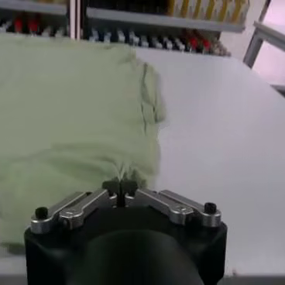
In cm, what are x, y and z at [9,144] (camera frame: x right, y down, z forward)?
(-15.6, 0.2, 28.9)

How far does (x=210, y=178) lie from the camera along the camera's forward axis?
0.304m

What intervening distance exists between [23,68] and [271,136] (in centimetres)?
43.4

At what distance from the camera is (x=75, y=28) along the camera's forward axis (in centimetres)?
126.9

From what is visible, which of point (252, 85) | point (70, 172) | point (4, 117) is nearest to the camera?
point (70, 172)

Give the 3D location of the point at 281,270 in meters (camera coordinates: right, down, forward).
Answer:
(0.119, 0.109, 0.225)

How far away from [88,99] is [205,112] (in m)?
0.193

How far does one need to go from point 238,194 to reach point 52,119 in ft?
0.820

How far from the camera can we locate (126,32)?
5.081 ft

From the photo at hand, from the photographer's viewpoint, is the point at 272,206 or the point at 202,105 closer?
the point at 272,206

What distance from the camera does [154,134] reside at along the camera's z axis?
0.355 m

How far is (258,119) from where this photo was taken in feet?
1.451

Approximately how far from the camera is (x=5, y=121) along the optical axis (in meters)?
0.322

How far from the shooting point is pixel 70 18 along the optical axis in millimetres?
1235

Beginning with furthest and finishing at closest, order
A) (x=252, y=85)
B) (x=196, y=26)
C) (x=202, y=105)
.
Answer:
1. (x=196, y=26)
2. (x=252, y=85)
3. (x=202, y=105)

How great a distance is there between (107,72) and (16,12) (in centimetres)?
131.5

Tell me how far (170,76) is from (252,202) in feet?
1.085

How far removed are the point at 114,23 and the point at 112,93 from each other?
51.96 inches

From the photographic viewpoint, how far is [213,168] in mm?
320

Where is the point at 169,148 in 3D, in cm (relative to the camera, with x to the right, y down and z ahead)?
(3.5, 0.8, 33.9)

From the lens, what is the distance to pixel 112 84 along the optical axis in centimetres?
45.5

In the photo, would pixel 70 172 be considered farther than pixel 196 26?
No

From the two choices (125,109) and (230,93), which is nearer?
(125,109)
